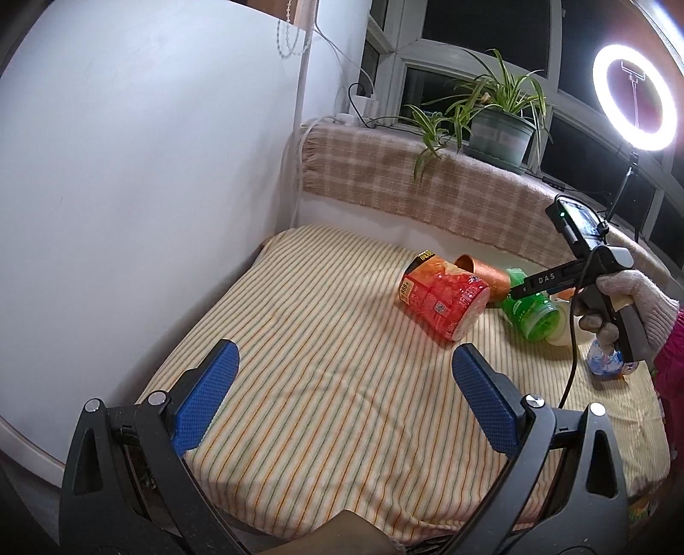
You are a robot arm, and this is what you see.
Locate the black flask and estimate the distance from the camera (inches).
There isn't a black flask in this view.
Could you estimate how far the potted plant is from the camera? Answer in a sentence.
In this image, the depth of the potted plant is roughly 15.3in.
